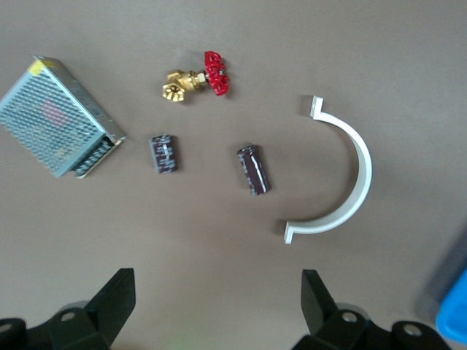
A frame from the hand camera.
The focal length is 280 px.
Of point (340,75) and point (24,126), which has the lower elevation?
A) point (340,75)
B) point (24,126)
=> A
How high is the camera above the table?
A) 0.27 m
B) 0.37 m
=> B
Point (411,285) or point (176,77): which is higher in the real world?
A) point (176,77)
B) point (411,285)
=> A
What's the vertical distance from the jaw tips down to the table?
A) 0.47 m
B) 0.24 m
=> B
